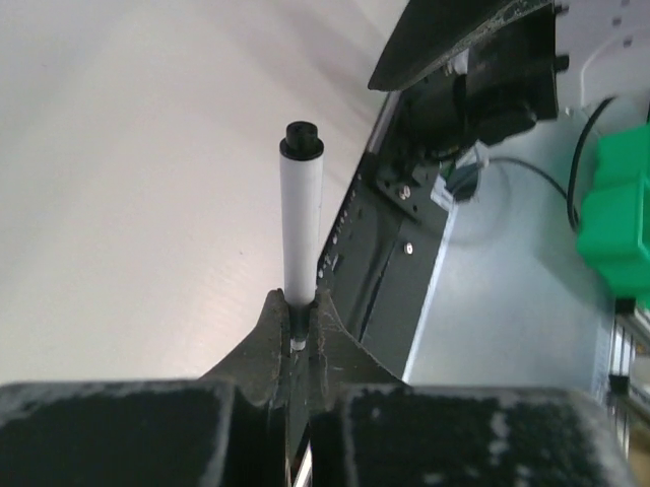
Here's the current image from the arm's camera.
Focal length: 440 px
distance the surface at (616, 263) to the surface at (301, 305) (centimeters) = 64.7
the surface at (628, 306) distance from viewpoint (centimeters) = 67.4
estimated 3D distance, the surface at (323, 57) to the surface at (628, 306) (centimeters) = 59.9
